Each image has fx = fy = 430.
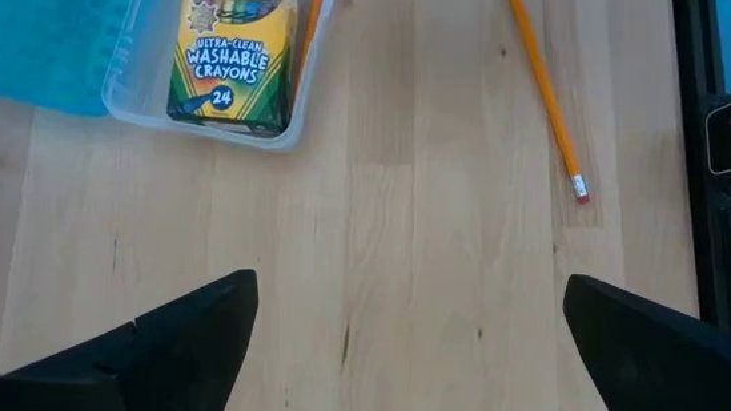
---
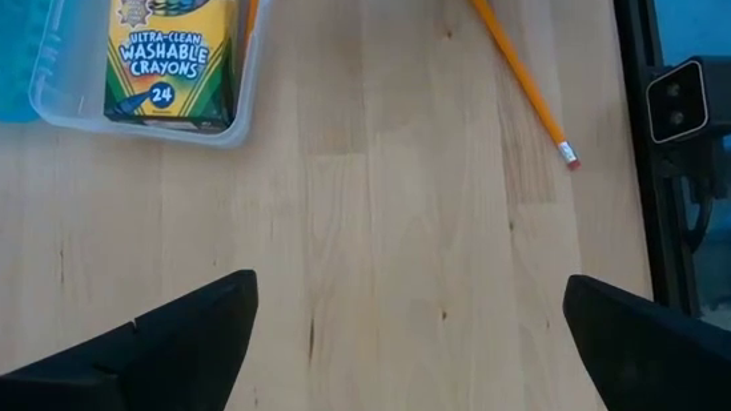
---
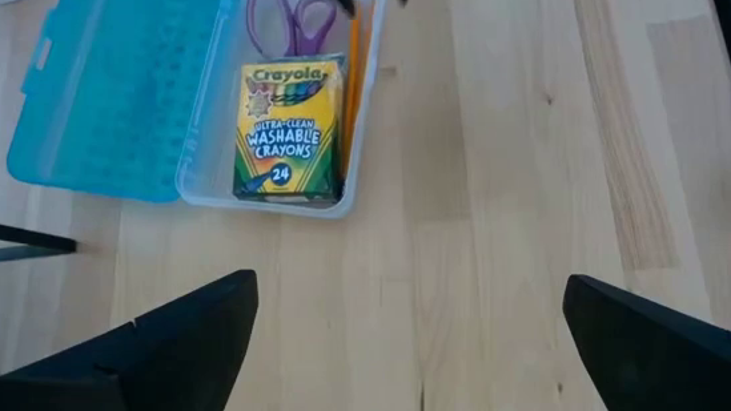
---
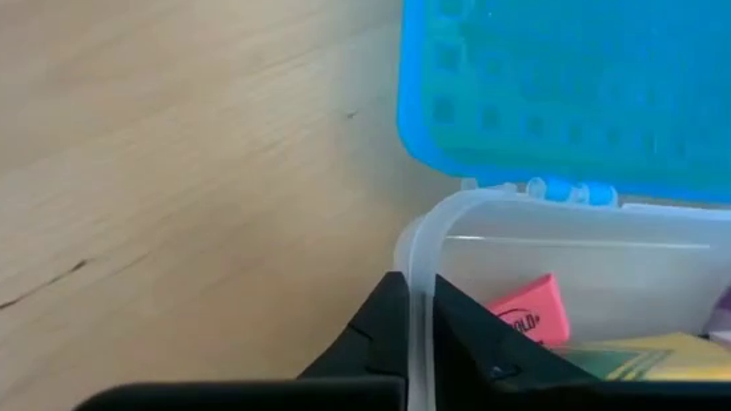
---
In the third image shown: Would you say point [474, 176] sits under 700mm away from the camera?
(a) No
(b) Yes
b
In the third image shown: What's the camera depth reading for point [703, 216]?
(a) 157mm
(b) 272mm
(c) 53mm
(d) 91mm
b
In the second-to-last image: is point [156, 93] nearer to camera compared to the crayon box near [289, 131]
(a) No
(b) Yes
a
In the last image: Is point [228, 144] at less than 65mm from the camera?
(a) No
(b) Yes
a
